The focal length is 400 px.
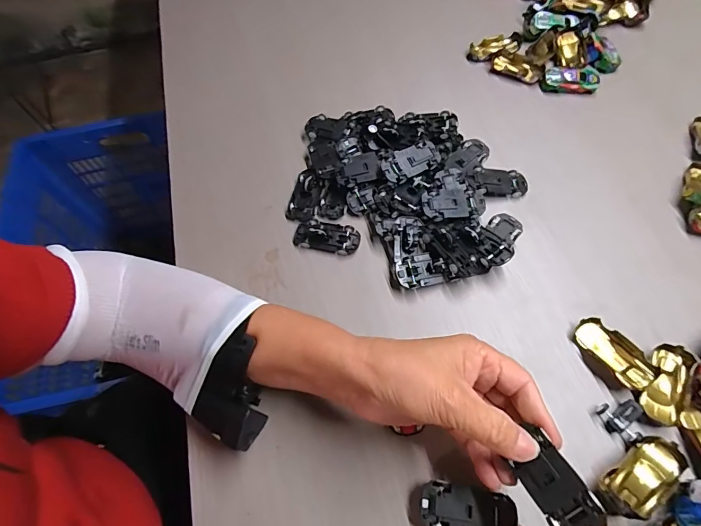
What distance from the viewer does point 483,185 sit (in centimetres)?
40.9

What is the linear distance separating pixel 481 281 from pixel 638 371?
14.0 cm

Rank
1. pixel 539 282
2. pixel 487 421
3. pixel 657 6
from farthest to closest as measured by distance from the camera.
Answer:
pixel 657 6, pixel 539 282, pixel 487 421

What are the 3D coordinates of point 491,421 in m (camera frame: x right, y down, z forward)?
(0.084, 0.094, 0.238)

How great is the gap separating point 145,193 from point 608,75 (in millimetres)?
1175

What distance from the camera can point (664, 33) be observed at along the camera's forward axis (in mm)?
537

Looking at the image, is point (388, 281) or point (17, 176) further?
point (17, 176)

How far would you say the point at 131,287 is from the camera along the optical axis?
323 mm

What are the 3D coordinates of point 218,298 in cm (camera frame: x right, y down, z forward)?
(-10.1, 2.7, 30.8)

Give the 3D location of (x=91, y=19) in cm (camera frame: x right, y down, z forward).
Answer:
(-108.7, -102.2, 168.1)

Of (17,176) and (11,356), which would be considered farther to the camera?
(17,176)

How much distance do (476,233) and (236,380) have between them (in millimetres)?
246

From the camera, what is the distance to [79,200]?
3.781 feet

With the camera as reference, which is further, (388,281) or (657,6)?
(657,6)

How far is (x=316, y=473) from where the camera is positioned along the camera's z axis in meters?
0.307

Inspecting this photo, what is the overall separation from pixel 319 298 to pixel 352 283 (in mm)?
34

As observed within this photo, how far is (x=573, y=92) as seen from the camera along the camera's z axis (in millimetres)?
481

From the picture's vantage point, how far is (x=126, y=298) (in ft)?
1.047

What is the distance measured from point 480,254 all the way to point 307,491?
0.806 feet

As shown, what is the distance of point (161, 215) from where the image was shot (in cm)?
128.4

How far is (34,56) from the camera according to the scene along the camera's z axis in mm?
1721

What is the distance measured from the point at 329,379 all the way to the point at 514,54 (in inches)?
18.69

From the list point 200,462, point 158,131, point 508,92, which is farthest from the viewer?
point 158,131
